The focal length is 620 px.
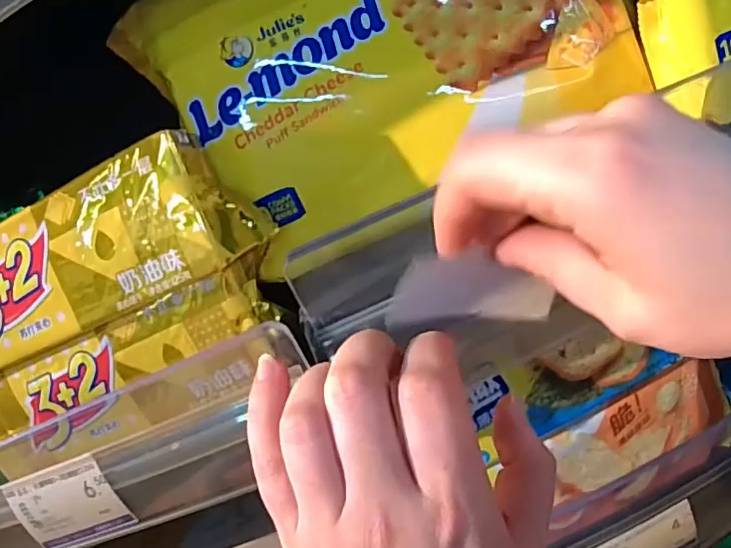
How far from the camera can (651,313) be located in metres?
0.144

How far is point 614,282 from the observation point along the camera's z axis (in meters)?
0.153

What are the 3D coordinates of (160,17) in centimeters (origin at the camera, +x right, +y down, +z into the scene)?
(-9.8, -11.6, 25.5)

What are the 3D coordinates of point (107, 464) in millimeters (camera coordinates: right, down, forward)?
(-117, 86, 250)

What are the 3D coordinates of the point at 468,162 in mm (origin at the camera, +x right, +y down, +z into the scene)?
(27, -29, 159)

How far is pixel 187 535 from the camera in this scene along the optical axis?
1.041ft

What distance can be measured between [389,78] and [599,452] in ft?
0.710

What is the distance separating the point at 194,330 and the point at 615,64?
0.213 meters

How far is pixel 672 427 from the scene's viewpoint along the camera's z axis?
0.981ft

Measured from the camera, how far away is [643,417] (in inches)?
11.58

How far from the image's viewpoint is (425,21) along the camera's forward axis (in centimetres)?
24.8

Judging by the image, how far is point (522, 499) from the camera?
0.196 meters

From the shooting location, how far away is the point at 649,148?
0.129 metres

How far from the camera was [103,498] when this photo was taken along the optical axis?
25.3 centimetres
